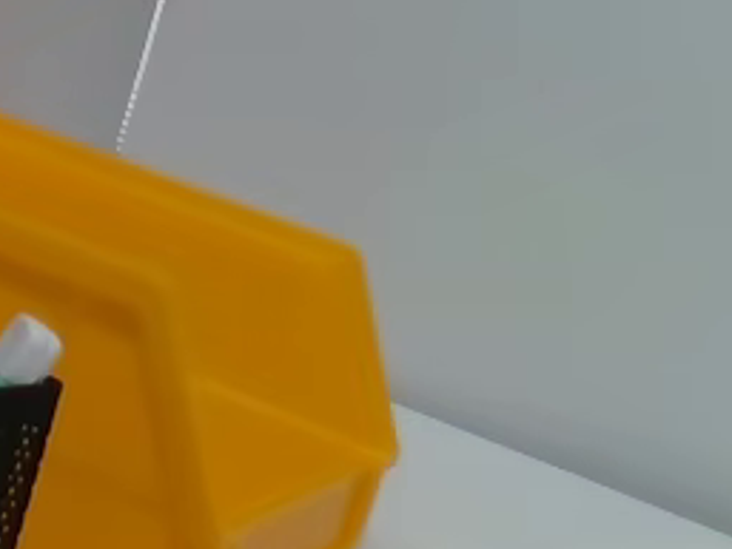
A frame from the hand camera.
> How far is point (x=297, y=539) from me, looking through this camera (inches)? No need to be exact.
The depth is 20 inches.
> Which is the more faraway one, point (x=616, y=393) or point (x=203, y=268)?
Point (x=616, y=393) sits farther back.
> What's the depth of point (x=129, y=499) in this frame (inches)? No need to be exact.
I'd say 18 inches.
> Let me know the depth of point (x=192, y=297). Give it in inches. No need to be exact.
23 inches, roughly.
